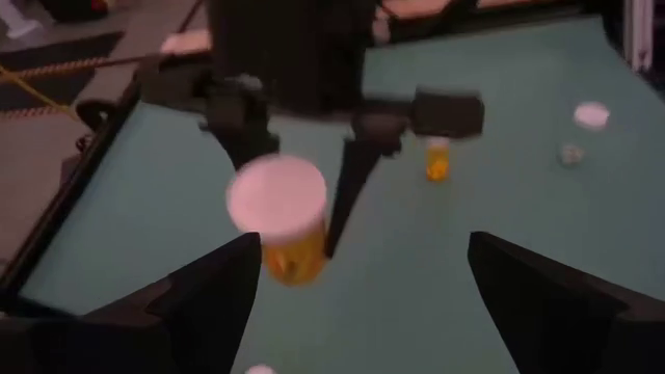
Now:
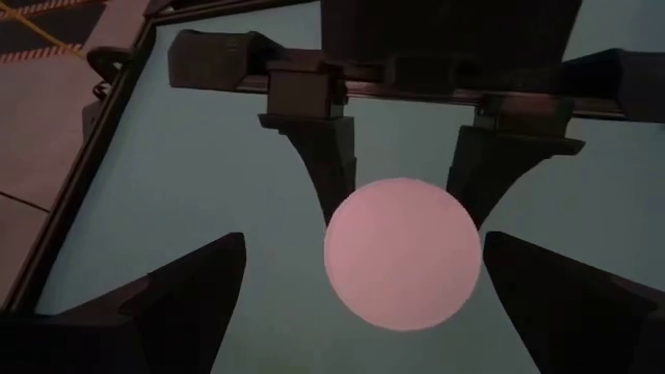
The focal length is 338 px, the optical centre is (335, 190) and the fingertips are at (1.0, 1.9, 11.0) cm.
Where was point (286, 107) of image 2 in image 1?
[218, 118]
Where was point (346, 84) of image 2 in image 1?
[267, 107]
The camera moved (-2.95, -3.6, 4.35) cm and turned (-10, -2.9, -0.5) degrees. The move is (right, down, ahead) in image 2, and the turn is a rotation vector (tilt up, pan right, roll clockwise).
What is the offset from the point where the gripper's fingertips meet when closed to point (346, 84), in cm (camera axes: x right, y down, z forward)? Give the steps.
Match in image 1: (267, 107)
Lens distortion: small
With the camera's turn undone = (267, 107) rotated by (10, 2.9, 0.5) degrees = (282, 41)
Shift in x = 282 - 346 = -64 px
Pixels from centre = 282 - 335 = -53 px
Depth = (focal length * move right - pixels from centre * move ahead) / shift = (338 * (-2.95) - (-53) * 4.35) / (-64) = (-997.1 - (-230.55)) / (-64) = -766.55 / (-64) = 12.0 cm
Right of the camera = (x - centre x) * depth / focal length = (346 - 335) * 12.0 / 338 = 0.4 cm
Down from the camera = (y - centre y) * depth / focal length = (84 - 190) * 12.0 / 338 = -3.8 cm
Offset = (right, down, depth) - fingertips = (0.4, -3.8, 12.0) - (1.0, 1.9, 11.0) = (-0.6, -5.7, 1.0) cm
Between the fingers? no
